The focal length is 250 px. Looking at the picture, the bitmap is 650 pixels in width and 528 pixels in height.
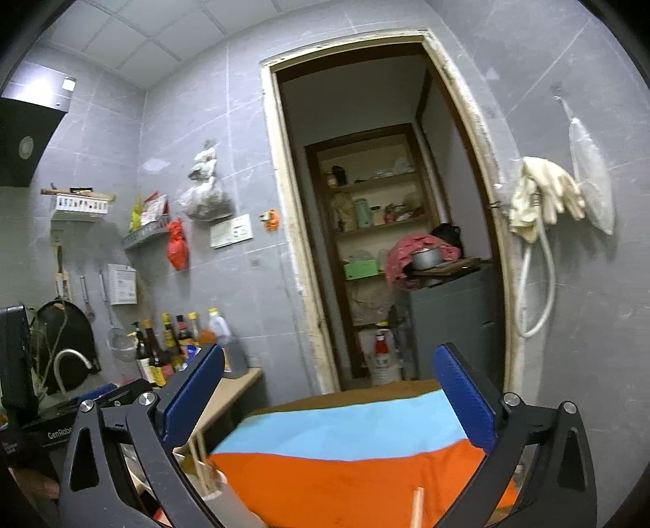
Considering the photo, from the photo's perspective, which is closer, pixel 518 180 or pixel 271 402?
pixel 518 180

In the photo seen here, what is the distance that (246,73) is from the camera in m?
0.78

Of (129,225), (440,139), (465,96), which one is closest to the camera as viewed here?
(465,96)

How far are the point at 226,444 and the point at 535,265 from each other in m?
1.03

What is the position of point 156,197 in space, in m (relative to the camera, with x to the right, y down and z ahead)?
(-0.738, -0.331, 0.865)

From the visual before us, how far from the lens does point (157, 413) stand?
62mm

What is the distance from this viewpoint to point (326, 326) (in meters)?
0.87

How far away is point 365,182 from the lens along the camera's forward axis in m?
1.98

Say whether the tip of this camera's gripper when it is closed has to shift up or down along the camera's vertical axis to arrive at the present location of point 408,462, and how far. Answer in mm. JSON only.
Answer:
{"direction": "down", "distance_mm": 266}

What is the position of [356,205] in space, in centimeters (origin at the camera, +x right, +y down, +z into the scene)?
(25.2, -57.8, 204.8)

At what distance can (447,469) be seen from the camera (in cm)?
25.9

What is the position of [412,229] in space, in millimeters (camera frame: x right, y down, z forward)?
(722, -379, 2016)

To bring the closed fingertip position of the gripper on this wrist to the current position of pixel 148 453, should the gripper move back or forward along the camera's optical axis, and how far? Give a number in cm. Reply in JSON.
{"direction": "back", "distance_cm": 8.7}

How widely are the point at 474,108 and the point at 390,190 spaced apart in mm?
1401

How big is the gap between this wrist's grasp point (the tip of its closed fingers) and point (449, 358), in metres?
0.06

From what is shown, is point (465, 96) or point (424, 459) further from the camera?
point (465, 96)

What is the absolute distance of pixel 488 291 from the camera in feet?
3.45

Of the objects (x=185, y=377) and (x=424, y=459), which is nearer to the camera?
(x=185, y=377)

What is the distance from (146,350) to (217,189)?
662 mm

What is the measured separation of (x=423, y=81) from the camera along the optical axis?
1.26m

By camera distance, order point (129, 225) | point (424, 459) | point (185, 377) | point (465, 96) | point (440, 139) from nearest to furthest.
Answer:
1. point (185, 377)
2. point (424, 459)
3. point (465, 96)
4. point (129, 225)
5. point (440, 139)

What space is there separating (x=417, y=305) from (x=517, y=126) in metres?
0.87

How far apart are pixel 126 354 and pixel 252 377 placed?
0.55 metres

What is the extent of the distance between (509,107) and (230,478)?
1238mm

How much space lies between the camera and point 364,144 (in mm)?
1960

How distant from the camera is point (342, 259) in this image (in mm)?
2121

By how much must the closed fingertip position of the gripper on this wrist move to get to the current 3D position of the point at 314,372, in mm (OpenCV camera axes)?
(-44, 309, 706)
